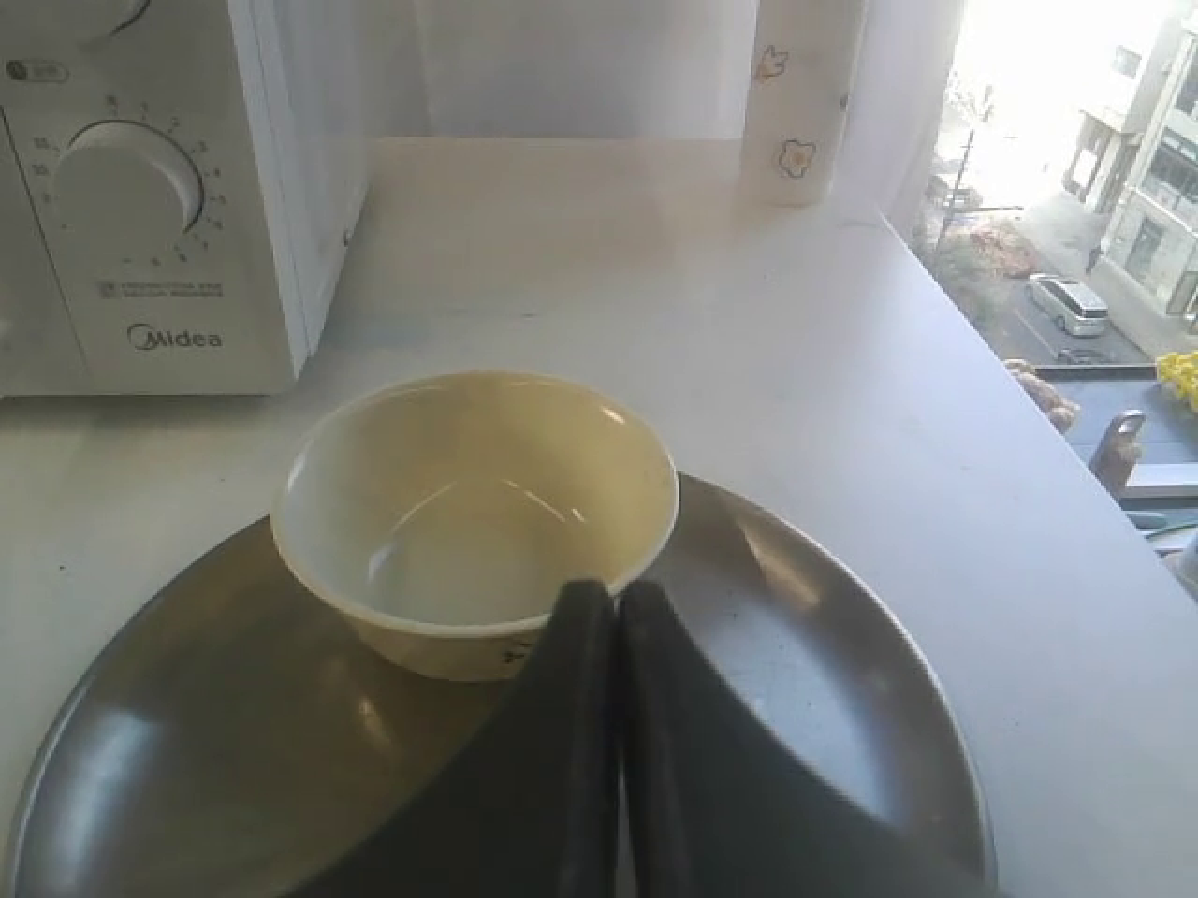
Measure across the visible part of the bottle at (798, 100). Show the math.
Physical size ≈ 6.2 cm
Edge pixels: (749, 94), (846, 106)
Size in pixels = √((846 - 749)² + (106 - 94)²) = 98 px
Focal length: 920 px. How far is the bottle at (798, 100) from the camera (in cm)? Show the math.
Depth = focal length · physical size / size in pixels = 920 · 6.2 / 98 = 58.2 cm
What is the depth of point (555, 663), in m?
0.093
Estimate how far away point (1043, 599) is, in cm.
35.0
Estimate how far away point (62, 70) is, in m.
0.317
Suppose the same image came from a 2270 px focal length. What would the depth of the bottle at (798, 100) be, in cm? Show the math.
Depth = focal length · physical size / size in pixels = 2270 · 6.2 / 98 = 143.6 cm
